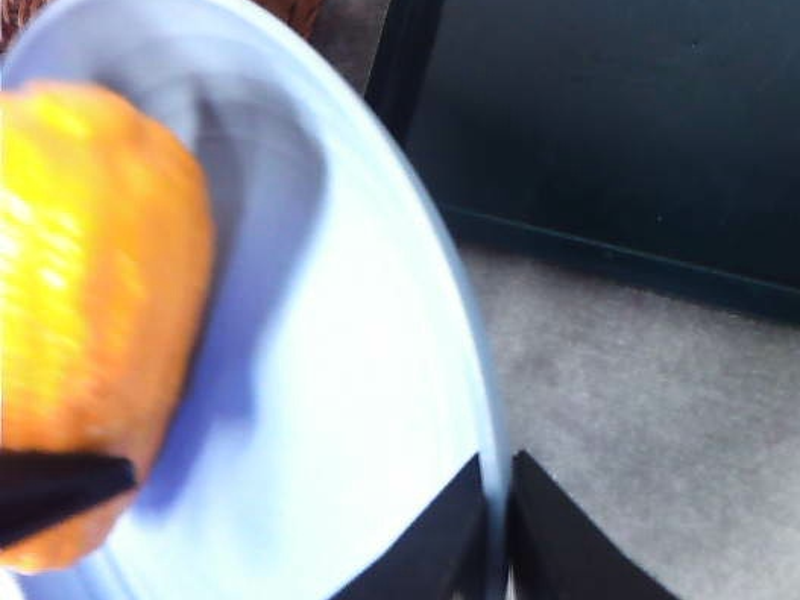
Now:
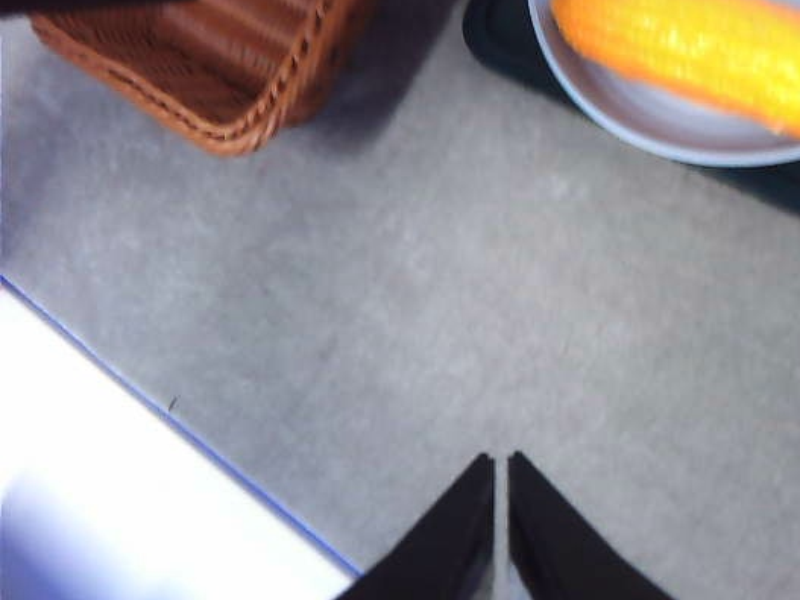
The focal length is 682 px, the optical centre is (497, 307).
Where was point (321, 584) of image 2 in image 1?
out of view
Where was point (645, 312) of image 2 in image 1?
[627, 497]
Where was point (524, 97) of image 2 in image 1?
hidden
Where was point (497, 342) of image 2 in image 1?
hidden
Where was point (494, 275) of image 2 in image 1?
hidden
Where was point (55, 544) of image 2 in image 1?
out of view
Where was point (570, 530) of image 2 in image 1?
on the gripper
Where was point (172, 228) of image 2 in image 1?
hidden
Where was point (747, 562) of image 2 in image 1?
out of view
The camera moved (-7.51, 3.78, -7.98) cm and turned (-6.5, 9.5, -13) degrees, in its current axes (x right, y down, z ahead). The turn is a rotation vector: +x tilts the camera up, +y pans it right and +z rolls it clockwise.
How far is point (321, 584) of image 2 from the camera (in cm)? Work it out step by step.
Same point in image 1: out of view, so can't triangulate
Depth ≈ 34.7 cm
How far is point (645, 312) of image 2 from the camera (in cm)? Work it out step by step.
Same point in image 1: (627, 497)
Lens distortion: small
With the camera's turn undone = (627, 497) rotated by (6.5, -9.5, 13) degrees = (476, 425)
Shift in x = 476 − 645 = -169 px
Pixels from centre = 476 − 497 = -21 px
Depth = (focal length × move right − pixels from centre × move ahead) ÷ shift = (682 × (-7.51) − (-21) × (-7.98)) ÷ (-169) = (-5121.82 − 167.58) ÷ (-169) = -5289.4 ÷ (-169) = 31.3 cm
